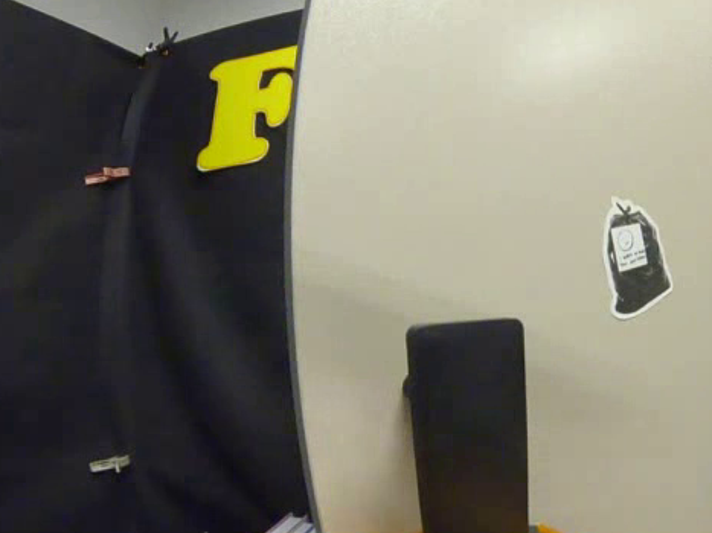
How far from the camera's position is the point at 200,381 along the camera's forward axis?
0.48 m

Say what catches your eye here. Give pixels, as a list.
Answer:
- door stickers (638, 258)
- pale cabinet door (554, 210)

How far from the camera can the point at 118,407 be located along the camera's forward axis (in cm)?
50.8

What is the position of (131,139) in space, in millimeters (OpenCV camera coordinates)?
(-271, -172, 531)

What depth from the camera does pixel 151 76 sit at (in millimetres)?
534

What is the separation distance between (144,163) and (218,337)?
0.791 ft

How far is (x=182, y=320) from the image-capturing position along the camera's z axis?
0.49 metres

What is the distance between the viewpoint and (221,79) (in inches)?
19.32

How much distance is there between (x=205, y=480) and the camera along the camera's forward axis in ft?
1.55

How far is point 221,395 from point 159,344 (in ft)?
0.31

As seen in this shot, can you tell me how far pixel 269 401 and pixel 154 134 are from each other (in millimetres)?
354

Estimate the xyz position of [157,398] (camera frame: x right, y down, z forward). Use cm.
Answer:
(-22.1, 15.1, 49.4)

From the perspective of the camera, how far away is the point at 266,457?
45.4cm

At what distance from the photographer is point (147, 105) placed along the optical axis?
0.53 metres

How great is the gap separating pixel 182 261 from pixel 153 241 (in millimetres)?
50
